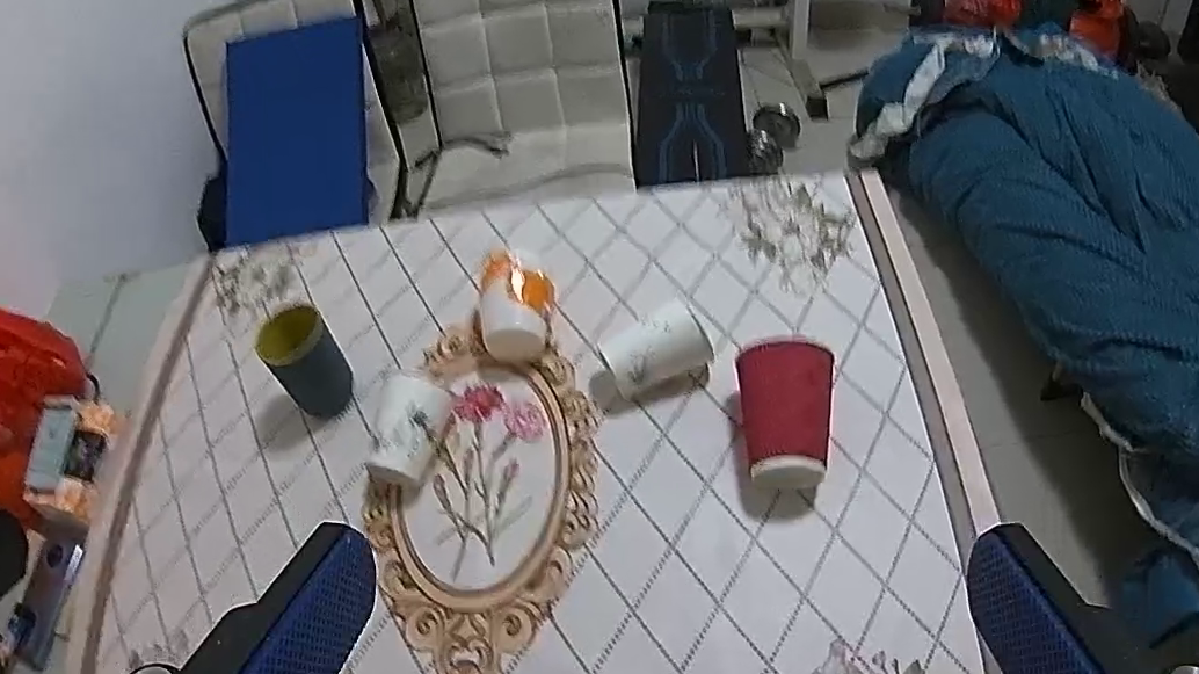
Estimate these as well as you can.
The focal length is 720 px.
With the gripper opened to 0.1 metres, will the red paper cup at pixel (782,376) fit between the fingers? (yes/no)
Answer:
Yes
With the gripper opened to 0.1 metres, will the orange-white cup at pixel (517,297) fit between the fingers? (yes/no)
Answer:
Yes
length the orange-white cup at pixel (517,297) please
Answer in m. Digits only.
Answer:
0.099
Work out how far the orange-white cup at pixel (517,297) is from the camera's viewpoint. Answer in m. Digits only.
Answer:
0.674
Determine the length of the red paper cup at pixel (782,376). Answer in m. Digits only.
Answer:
0.125
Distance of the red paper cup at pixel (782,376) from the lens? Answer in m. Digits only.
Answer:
0.595
